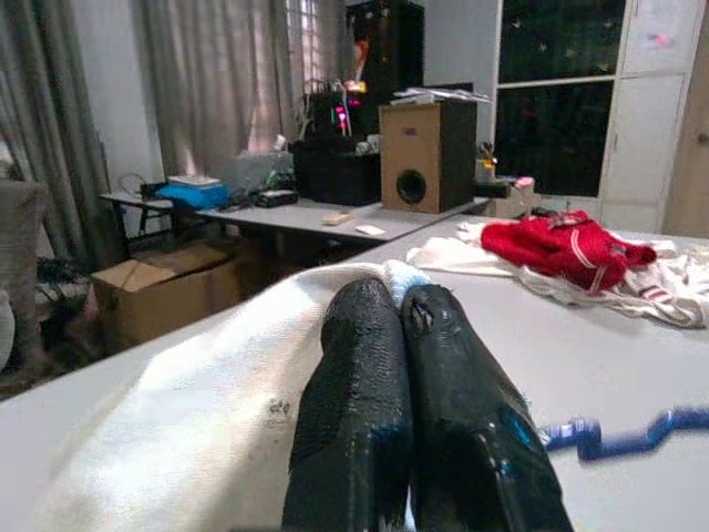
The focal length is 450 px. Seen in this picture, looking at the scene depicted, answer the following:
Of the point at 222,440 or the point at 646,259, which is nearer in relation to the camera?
the point at 222,440

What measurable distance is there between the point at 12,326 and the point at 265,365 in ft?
3.947

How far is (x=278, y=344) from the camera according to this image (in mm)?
112

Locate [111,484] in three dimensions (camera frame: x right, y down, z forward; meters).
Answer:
(-0.057, 0.050, 0.103)

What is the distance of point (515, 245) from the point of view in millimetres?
871

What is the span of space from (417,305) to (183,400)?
66mm

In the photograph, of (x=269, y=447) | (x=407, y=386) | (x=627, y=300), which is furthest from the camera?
(x=627, y=300)

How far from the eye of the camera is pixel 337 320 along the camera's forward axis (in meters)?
0.079

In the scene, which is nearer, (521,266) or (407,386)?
(407,386)

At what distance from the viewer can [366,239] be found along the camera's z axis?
110.9 cm

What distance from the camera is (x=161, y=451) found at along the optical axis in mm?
106

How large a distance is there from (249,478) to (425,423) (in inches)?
2.19

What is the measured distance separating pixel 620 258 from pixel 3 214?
130.7 cm

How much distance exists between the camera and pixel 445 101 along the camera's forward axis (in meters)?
1.263

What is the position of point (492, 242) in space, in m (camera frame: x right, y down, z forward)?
(0.262, -0.050, 0.892)

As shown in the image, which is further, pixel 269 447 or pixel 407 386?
pixel 269 447

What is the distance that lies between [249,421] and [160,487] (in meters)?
0.025

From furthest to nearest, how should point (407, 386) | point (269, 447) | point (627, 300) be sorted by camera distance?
point (627, 300) → point (269, 447) → point (407, 386)

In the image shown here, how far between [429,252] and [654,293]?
383 millimetres

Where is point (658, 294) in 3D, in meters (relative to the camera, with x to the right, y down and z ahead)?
(0.449, 0.040, 0.677)

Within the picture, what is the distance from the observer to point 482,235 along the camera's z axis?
93.0cm

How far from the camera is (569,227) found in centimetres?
81.7

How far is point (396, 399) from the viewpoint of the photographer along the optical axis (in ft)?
0.202
